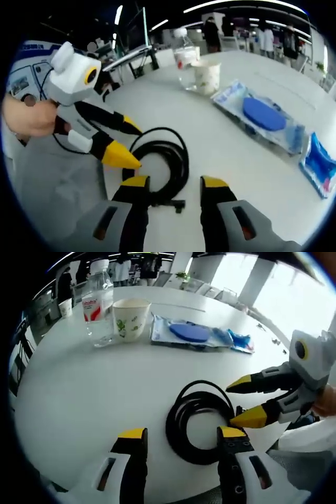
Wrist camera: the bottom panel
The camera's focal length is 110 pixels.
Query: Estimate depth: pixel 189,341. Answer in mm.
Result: About 248 millimetres.
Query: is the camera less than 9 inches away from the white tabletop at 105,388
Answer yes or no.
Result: Yes
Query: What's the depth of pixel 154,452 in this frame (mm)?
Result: Approximately 113 millimetres.
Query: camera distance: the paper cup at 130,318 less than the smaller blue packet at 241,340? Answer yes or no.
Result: Yes
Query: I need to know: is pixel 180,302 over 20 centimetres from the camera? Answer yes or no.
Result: Yes
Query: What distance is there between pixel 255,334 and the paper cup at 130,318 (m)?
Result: I'd say 0.695 metres.
